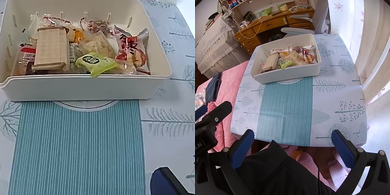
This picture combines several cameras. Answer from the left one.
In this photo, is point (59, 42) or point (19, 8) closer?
point (59, 42)

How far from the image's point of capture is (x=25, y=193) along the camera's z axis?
1.066 ft

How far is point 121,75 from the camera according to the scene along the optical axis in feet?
1.242

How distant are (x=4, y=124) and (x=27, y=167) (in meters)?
0.092

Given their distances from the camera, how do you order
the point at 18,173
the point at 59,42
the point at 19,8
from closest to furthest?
1. the point at 18,173
2. the point at 59,42
3. the point at 19,8

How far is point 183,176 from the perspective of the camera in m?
0.391

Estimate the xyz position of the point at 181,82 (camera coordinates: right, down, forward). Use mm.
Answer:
(202, -35, 517)

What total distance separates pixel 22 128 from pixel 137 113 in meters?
0.221

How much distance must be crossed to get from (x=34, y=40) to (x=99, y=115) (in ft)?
0.706

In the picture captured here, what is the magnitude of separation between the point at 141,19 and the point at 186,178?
0.363 m

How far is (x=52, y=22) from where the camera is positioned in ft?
1.553

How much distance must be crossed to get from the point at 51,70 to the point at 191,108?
1.036ft

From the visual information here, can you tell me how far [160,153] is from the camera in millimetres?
410

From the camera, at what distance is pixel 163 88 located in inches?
19.55

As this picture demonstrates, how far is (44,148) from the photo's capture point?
14.69 inches

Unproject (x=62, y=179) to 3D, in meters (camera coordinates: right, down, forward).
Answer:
(-0.055, 0.133, 0.351)

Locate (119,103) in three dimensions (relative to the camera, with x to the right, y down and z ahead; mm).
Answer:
(43, 12, 450)

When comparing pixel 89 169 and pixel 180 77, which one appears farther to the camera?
pixel 180 77

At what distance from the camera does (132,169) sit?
38.3 cm

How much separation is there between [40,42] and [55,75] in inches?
3.44

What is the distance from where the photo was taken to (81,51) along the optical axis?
0.419 meters

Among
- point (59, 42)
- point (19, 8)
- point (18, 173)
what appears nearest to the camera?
point (18, 173)
